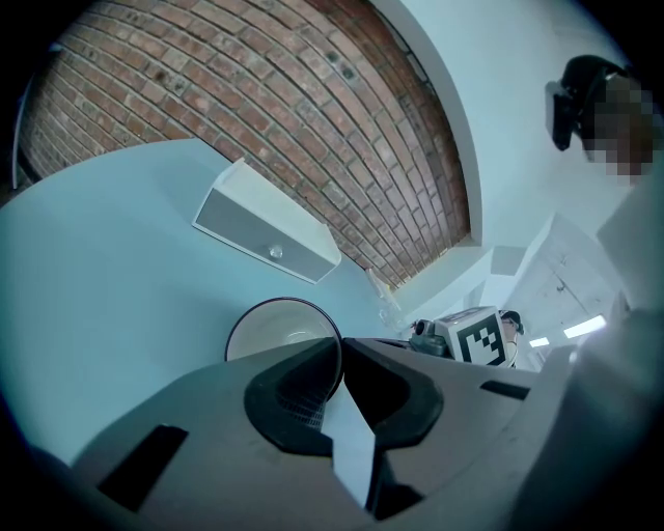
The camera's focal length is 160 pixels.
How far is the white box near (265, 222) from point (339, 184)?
394mm.
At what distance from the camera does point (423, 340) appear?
154mm.
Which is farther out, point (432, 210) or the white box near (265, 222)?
Point (432, 210).
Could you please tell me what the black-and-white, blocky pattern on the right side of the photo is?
A square fiducial marker
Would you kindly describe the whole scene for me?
This is a fisheye view from a gripper working above a smooth, pale tabletop. A round white container with a dark rim and a small white drawer-like box with a knob are on the table. Behind them is a brick wall, with a white room and bright ceiling lights off to the right.
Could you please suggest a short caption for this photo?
Gripper over a tabletop beside a brick wall
